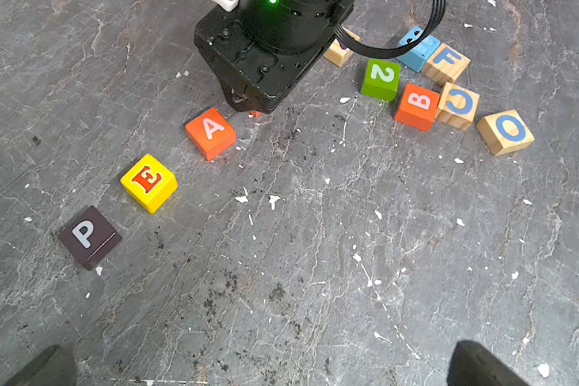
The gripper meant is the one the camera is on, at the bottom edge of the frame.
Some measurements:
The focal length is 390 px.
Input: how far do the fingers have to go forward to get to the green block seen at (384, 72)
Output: 0.271 m.
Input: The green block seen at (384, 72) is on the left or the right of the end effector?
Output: Right.
